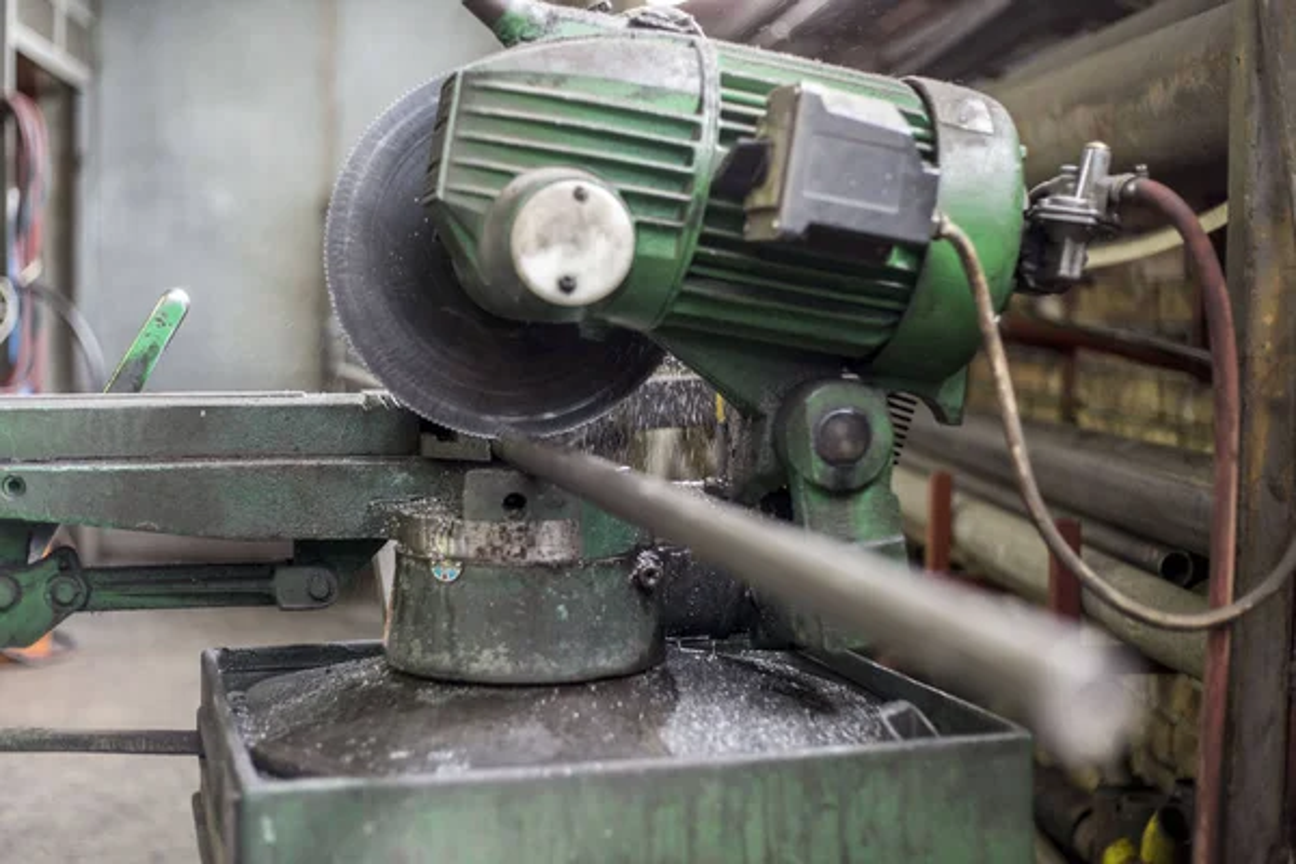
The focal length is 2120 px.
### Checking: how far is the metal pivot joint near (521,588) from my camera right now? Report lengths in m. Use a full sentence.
The metal pivot joint near (521,588) sits 1.426 m from the camera.

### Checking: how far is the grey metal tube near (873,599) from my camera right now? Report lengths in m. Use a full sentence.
The grey metal tube near (873,599) sits 1.091 m from the camera.

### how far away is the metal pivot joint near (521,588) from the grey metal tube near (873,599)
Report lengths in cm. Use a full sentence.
A string stretched from the grey metal tube near (873,599) to the metal pivot joint near (521,588) would measure 39.2 cm.

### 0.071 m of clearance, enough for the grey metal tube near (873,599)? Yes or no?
Yes.

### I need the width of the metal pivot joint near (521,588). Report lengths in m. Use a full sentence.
Edge to edge, the metal pivot joint near (521,588) spans 0.179 m.

